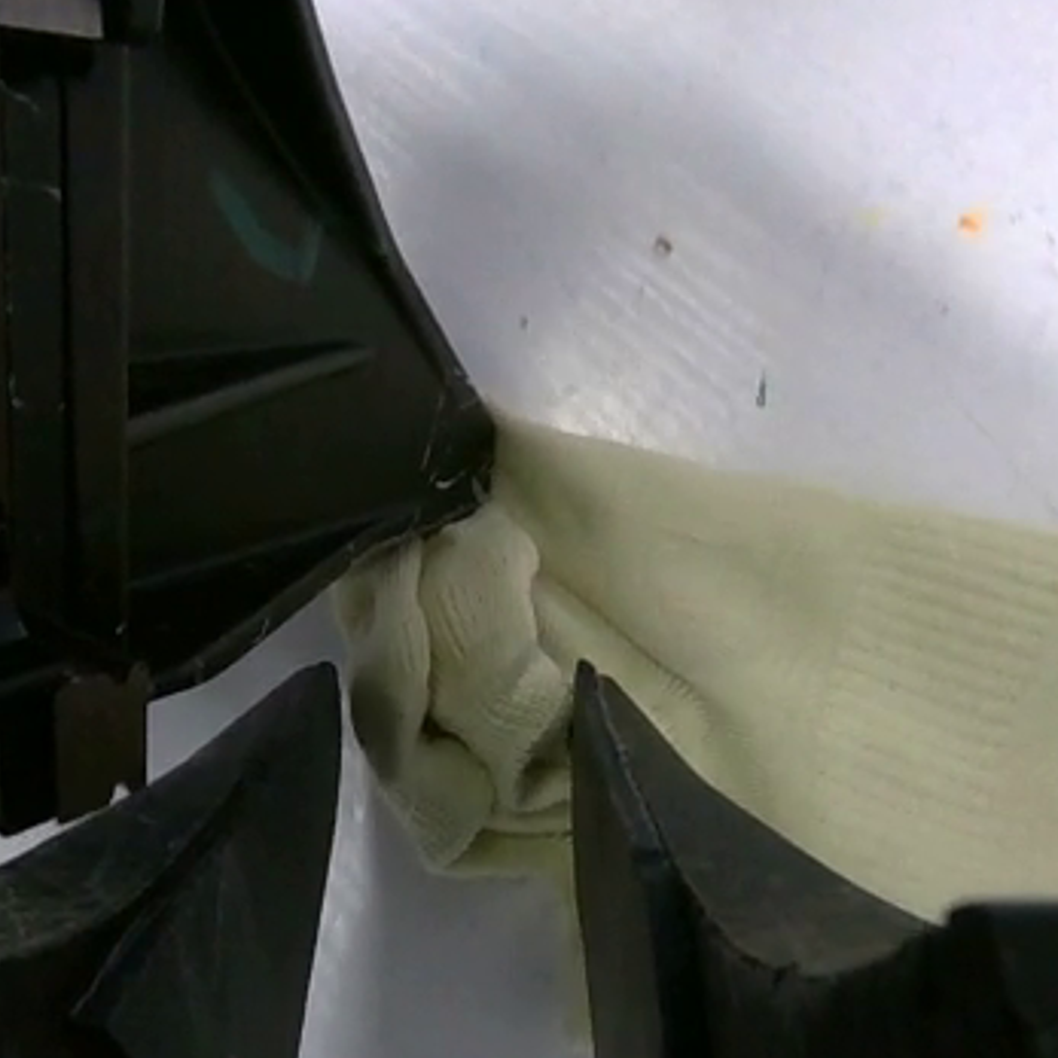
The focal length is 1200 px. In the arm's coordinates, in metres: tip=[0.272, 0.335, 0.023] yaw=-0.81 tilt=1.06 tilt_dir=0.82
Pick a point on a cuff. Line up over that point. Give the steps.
Cuff: at (474, 681)
Where the gripper would land: (453, 688)
Gap right in the picture ≈ 0.003 m
Gap up in the picture ≈ 0.001 m
Picture right, in the arm's axes = (cos(yaw), sin(yaw)) = (cos(-0.81), sin(-0.81)) = (0.689, -0.724)
Picture up, in the arm's axes = (-sin(yaw), cos(yaw)) = (0.724, 0.689)
Move = gap right × picture right + gap up × picture up = 0.003 × (0.689, -0.724) + 0.001 × (0.724, 0.689) = (0.003, -0.001) m
New position = tip + move = (0.272, 0.335) + (0.003, -0.001) = (0.275, 0.334) m
Length of the move = √(0.003² + (-0.001)²) = 0.003 m
Already lined up (within 0.02 m)? 0.003 < 0.02, so yes
